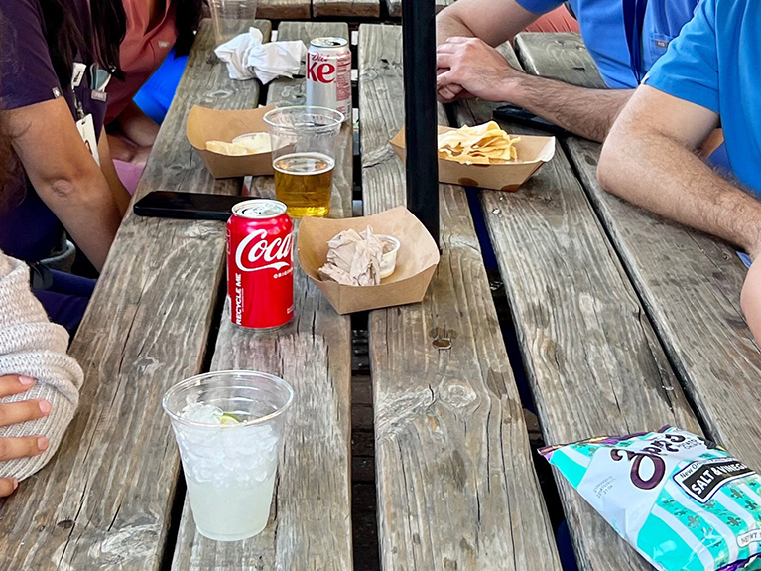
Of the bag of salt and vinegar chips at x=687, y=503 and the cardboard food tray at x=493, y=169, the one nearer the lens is the bag of salt and vinegar chips.
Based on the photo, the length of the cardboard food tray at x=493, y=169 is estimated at 15.4 cm.
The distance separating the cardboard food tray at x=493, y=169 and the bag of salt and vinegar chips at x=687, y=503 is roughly 68.2 cm.
